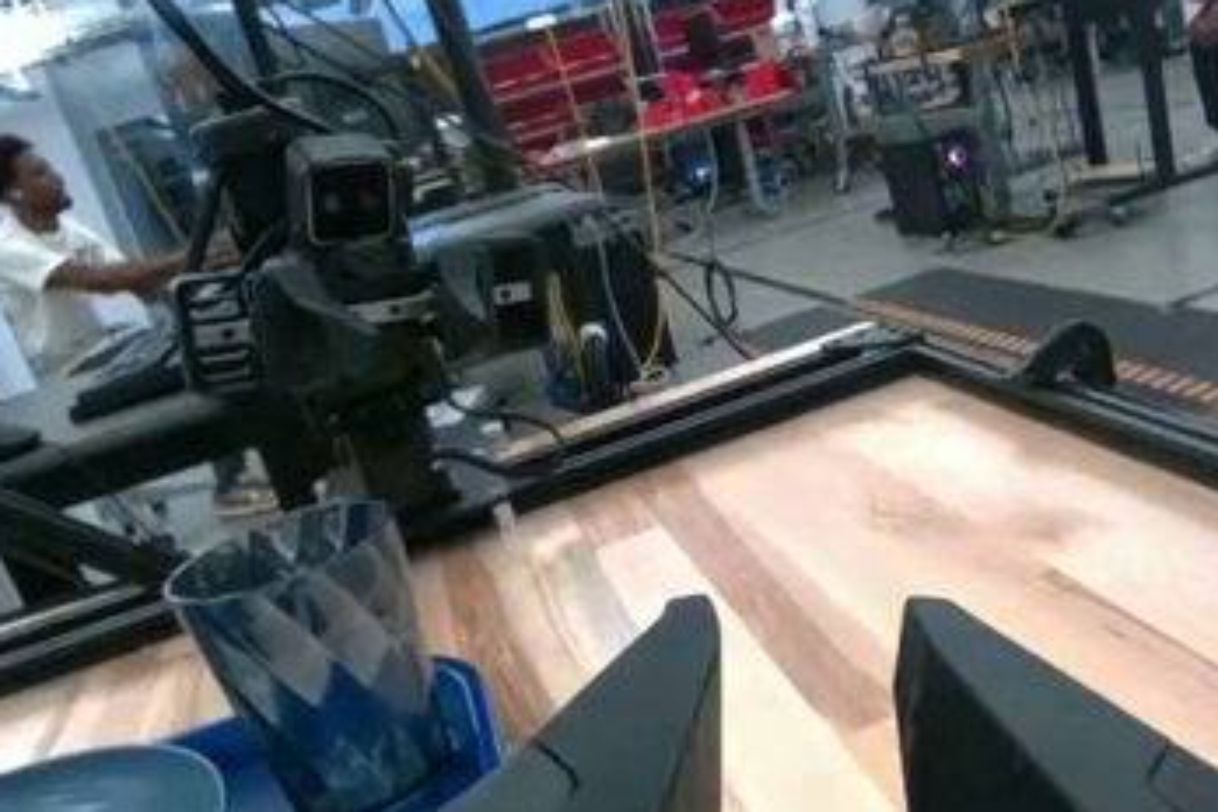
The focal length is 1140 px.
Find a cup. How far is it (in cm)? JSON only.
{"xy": [295, 603], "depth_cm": 40.9}
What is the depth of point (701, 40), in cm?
461.9
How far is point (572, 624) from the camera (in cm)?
57.0
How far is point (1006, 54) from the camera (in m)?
4.64
